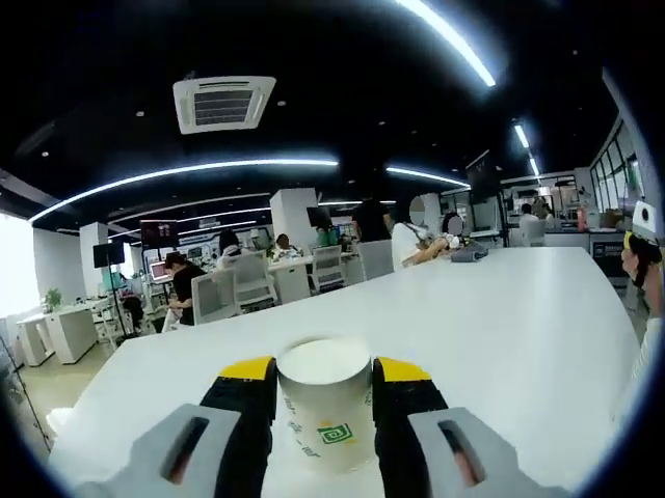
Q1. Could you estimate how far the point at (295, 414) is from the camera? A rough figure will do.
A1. 98 millimeters

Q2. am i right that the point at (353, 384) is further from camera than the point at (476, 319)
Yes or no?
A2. No

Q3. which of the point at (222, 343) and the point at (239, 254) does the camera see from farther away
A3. The point at (239, 254)

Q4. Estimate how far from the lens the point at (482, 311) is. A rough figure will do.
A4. 494 millimeters

